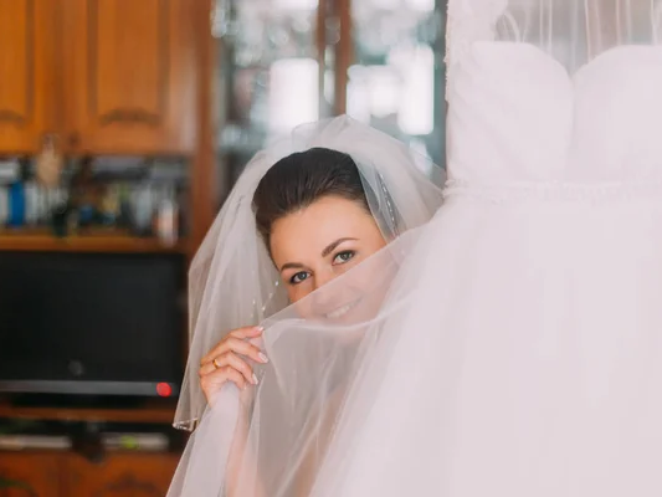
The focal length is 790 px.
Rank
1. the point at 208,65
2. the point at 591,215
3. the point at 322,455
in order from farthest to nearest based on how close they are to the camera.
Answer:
the point at 208,65 → the point at 322,455 → the point at 591,215

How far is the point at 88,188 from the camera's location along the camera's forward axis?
2.74 metres

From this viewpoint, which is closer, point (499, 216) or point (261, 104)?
point (499, 216)

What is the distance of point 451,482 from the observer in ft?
2.17

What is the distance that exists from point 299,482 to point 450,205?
36cm

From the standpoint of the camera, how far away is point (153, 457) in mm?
2410

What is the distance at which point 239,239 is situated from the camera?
125 cm

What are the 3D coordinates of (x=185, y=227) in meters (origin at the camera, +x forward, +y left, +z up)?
(2.60, 0.48, 0.07)

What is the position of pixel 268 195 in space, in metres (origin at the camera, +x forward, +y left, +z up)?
(1.19, 0.09, 0.08)

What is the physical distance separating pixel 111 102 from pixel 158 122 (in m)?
0.16

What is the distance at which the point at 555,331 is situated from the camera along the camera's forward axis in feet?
2.25

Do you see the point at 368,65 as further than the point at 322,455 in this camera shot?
Yes

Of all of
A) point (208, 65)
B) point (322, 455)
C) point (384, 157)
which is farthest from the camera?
point (208, 65)

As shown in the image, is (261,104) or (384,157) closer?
(384,157)

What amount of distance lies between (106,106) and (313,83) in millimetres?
661

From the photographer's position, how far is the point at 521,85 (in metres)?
0.71

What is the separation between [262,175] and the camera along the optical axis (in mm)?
1253

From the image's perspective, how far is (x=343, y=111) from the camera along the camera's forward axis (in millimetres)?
2478

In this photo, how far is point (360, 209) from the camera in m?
1.17

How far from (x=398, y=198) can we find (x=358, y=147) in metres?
0.12

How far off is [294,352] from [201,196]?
163cm

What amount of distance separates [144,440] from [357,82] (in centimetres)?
131

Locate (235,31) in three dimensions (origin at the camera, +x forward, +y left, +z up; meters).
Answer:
(2.54, 0.31, 0.70)
